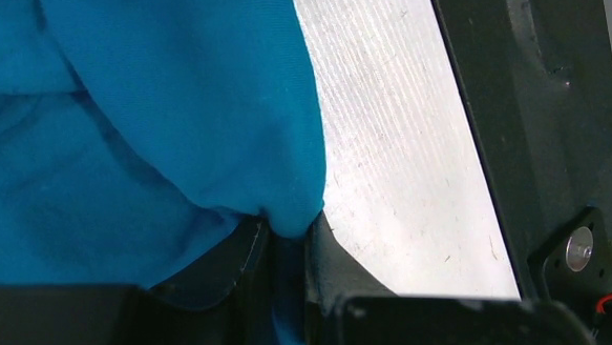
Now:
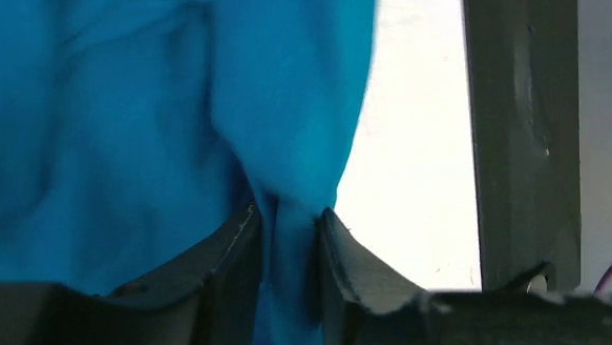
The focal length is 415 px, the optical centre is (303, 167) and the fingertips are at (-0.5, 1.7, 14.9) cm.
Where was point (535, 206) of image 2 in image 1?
[564, 149]
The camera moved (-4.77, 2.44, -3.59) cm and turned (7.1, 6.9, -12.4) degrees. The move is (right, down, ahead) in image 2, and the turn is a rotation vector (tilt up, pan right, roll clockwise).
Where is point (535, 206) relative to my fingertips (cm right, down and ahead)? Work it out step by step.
In image 1: (564, 149)
Lens distortion: small
With the camera's turn undone = (564, 149) rotated by (-7.1, -6.9, 12.4) degrees = (494, 248)
Disparity in y = 248 - 206 = 42 px
Pixels from centre = 248 - 167 = 81 px
Depth = (focal length × move down - pixels from centre × move ahead) / disparity = (415 × 2.44 - 81 × (-3.59)) / 42 = (1012.6 - (-290.79)) / 42 = 1303.39 / 42 = 31.0 cm
Right of the camera ≈ 17.6 cm
Down from the camera ≈ 2.9 cm
Offset = (right, down, depth) - fingertips = (17.6, 2.9, 31.0) - (-0.5, 1.7, 14.9) = (18.1, 1.2, 16.1) cm
If I closed now, would that point be between the fingertips? no
